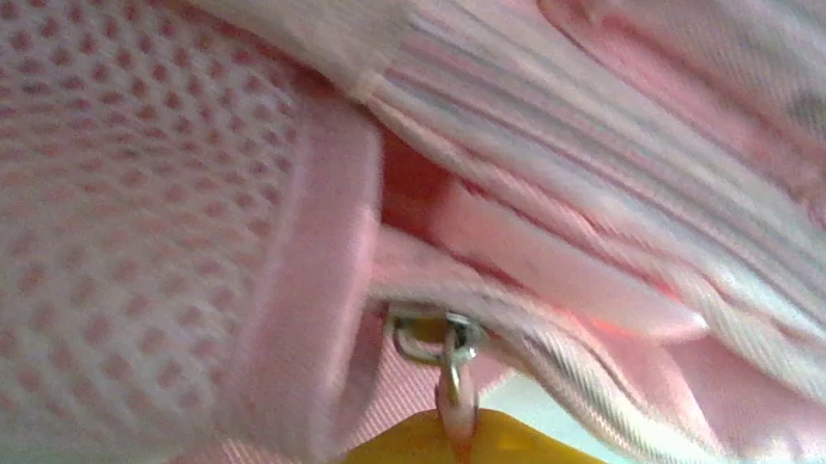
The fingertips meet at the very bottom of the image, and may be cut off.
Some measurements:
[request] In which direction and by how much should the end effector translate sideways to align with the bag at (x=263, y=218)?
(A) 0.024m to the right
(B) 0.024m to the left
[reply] (B)
